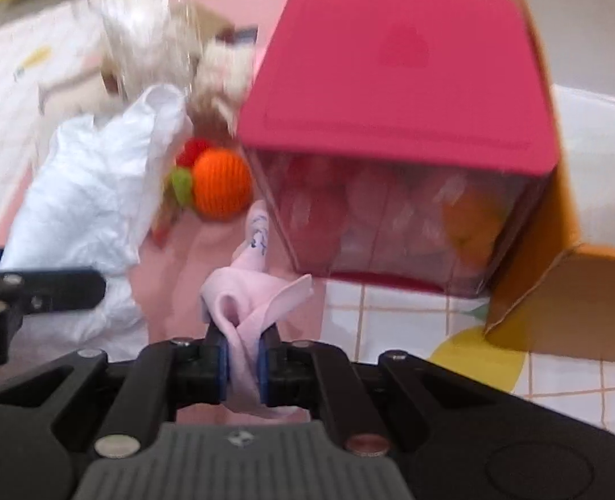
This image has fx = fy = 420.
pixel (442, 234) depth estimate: 0.19 m
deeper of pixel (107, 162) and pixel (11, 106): Pixel (11, 106)
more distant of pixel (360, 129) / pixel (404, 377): Pixel (360, 129)
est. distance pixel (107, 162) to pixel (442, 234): 0.15 m
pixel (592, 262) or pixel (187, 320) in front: Pixel (592, 262)
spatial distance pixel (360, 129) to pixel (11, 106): 0.47 m
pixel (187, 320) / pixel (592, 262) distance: 0.22 m
